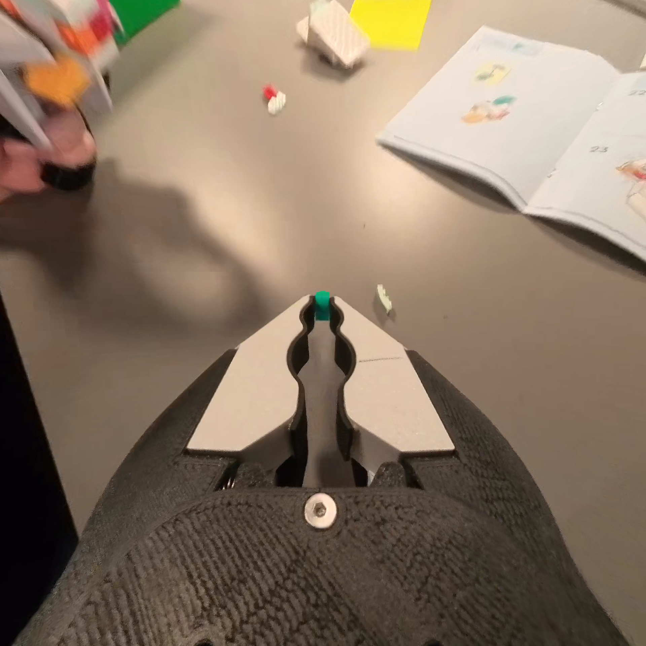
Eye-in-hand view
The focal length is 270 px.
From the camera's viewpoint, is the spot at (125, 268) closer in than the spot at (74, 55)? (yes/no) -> no
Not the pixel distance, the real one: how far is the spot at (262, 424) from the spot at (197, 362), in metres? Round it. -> ~0.12 m
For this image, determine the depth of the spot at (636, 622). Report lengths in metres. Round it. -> ~0.12 m
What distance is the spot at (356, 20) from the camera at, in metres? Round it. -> ~0.28 m
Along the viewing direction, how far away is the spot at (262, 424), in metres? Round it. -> ~0.07 m
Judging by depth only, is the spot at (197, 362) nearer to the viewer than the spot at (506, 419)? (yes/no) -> no
